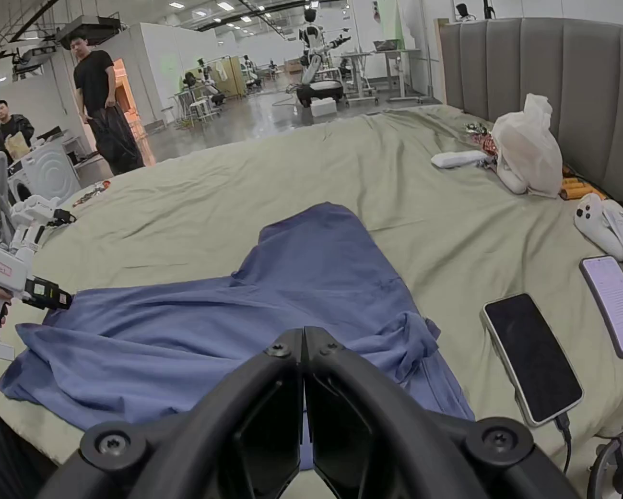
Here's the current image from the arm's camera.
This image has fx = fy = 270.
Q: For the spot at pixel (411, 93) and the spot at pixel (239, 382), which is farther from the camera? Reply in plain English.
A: It would be the spot at pixel (411, 93).
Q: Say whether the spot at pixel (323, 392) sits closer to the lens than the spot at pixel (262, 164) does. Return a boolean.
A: True
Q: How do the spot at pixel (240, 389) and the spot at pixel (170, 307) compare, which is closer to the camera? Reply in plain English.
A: The spot at pixel (240, 389).
